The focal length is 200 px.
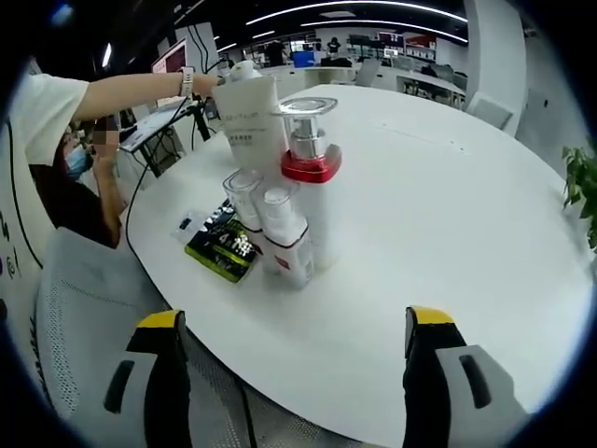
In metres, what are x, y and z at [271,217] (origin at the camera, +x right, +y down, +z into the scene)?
(-0.016, -0.005, 0.129)

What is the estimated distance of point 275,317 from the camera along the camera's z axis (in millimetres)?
185

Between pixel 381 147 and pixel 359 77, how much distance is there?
186.8 cm

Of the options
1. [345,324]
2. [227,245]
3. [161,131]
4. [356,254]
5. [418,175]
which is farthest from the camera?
[161,131]

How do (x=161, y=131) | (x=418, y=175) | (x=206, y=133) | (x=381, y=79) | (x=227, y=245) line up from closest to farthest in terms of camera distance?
1. (x=227, y=245)
2. (x=418, y=175)
3. (x=161, y=131)
4. (x=206, y=133)
5. (x=381, y=79)

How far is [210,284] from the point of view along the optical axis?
220mm

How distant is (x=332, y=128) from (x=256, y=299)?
43.6 cm

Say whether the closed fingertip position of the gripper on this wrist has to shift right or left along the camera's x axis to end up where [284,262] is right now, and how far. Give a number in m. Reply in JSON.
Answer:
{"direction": "left", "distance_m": 0.020}

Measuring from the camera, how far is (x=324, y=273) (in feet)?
0.69

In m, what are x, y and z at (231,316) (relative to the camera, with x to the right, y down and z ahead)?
(-0.069, 0.100, 0.190)

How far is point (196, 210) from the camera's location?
1.044 feet

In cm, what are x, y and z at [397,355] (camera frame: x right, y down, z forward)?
(9.6, 12.3, 13.8)

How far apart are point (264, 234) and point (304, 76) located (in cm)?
266.5

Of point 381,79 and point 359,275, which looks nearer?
point 359,275

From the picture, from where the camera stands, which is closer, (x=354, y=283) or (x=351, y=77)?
(x=354, y=283)

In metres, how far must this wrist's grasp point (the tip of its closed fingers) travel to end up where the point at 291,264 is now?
0.04

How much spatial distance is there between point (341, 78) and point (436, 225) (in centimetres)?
290.5

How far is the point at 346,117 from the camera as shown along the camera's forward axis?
506mm

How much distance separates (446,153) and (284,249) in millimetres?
445

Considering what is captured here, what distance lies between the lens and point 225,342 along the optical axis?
0.17 meters

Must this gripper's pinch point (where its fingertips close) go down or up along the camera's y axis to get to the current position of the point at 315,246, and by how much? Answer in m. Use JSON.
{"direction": "up", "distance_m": 0.036}

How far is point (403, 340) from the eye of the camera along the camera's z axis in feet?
0.48

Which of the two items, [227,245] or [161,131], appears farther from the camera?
[161,131]

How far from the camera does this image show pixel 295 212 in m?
0.13

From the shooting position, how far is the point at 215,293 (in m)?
0.21

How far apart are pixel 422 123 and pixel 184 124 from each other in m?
1.83

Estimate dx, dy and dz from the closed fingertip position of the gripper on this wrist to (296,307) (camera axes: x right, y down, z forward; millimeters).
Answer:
(-11, 29, 62)
